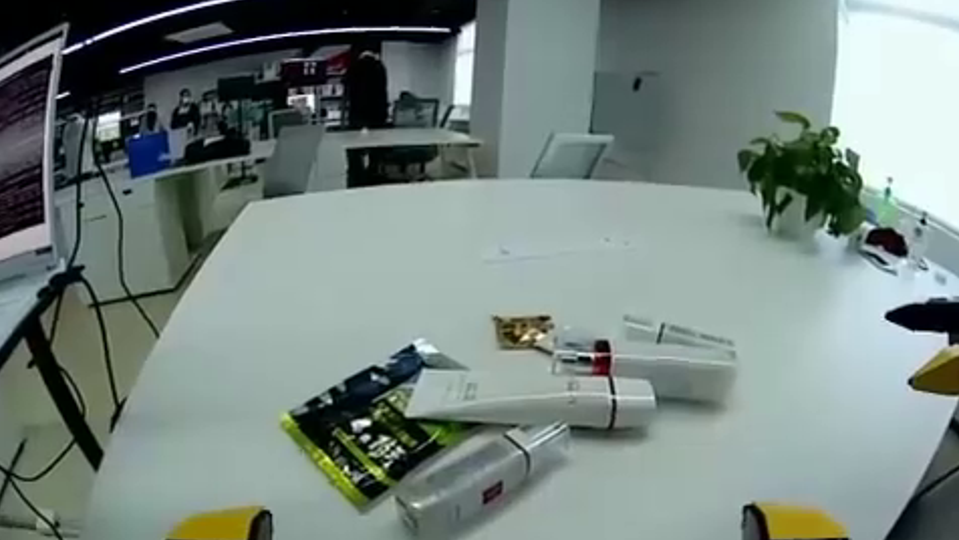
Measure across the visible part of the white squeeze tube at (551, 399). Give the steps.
Actual size ≈ 19.0 cm
Edge pixels: (412, 393), (656, 405)
Apparent size = sqrt((656 - 412)^2 + (405 - 393)^2) = 244 px
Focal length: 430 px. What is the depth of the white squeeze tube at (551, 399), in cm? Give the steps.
Depth = focal length * actual size / apparent size = 430 * 19.0 / 244 = 33.5 cm
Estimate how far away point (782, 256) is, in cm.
77.0
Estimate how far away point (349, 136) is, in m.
2.613
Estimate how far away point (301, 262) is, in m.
0.585
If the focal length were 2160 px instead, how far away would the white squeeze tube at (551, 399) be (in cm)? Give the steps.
Depth = focal length * actual size / apparent size = 2160 * 19.0 / 244 = 168.2 cm
